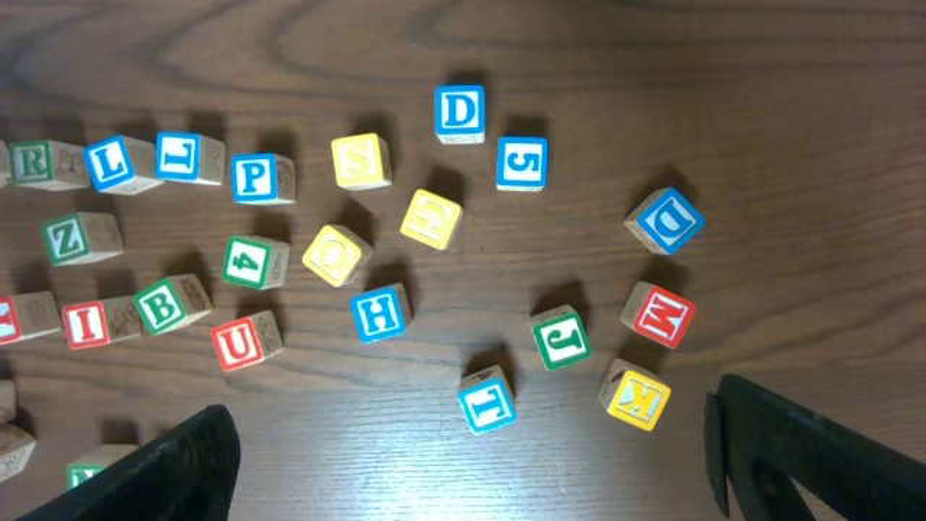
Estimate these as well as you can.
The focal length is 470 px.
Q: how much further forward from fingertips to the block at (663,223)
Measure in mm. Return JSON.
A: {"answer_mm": 194}
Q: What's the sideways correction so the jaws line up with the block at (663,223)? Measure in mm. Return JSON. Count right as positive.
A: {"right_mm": 122}
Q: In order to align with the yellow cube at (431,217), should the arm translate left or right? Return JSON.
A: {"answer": "left"}
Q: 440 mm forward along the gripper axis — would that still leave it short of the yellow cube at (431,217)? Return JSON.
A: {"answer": false}
